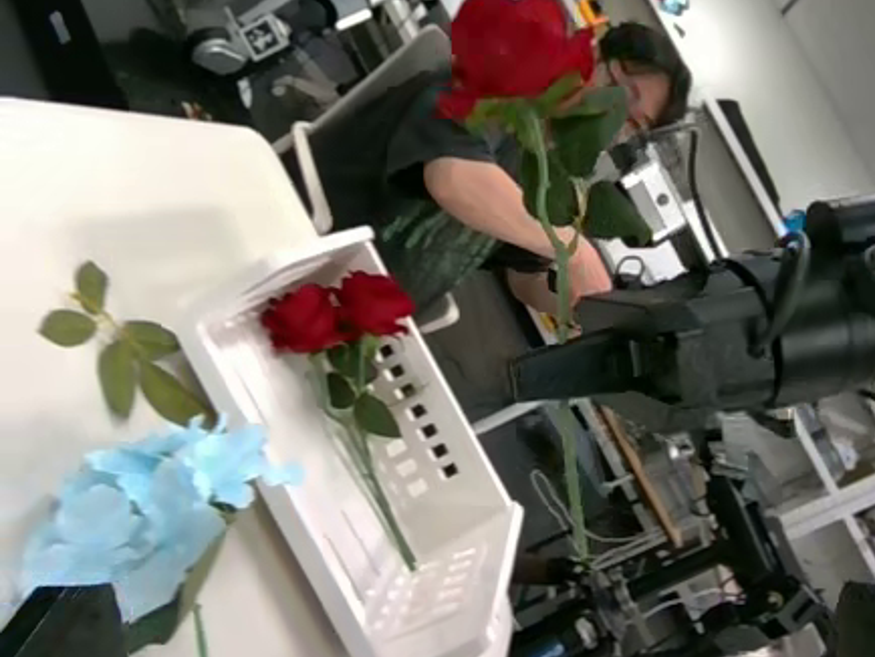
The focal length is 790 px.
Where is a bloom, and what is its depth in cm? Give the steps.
Location: (311, 317)
Endpoints: (269, 332), (336, 310)
Size in pixels = sqrt((336 - 269)^2 + (332 - 310)^2) = 71 px
Real size: about 6.7 cm
Depth = focal length * real size / size in pixels = 790 * 6.7 / 71 = 74.5 cm
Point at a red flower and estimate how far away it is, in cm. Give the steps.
Location: (361, 303)
Endpoints: (339, 307), (411, 300)
Size in pixels = sqrt((411 - 339)^2 + (307 - 300)^2) = 72 px
Real size: about 7.7 cm
Depth = focal length * real size / size in pixels = 790 * 7.7 / 72 = 84.5 cm
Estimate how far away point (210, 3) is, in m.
2.115
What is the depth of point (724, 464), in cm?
126.0
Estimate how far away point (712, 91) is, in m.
5.669
